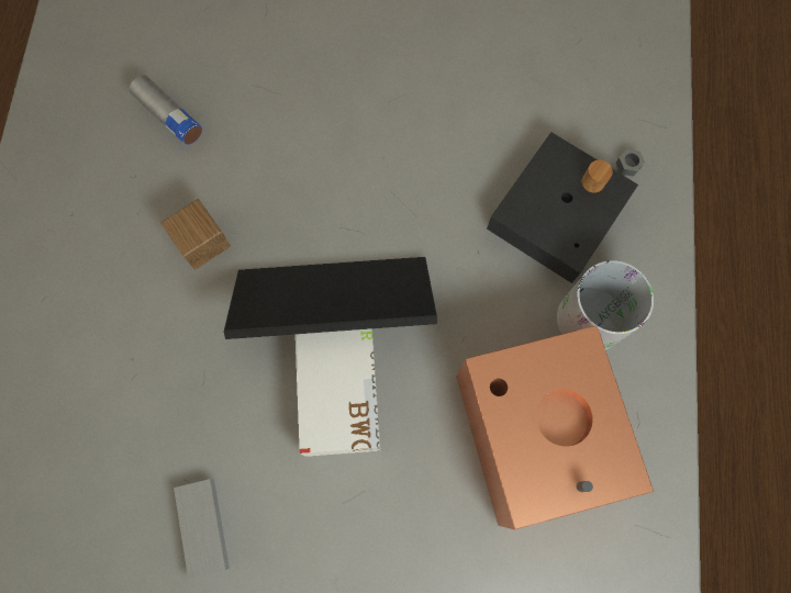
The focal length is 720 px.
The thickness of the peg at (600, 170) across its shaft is 1.9 centimetres.
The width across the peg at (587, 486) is 0.7 centimetres.
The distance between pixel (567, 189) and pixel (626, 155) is 7.3 centimetres.
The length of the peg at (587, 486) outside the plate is 1.6 centimetres.
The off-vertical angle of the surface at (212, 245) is 1°.
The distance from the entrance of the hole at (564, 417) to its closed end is 1.4 centimetres.
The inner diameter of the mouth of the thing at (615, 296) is 5.2 centimetres.
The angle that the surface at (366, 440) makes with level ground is 0°.
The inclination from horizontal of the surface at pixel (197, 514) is 0°.
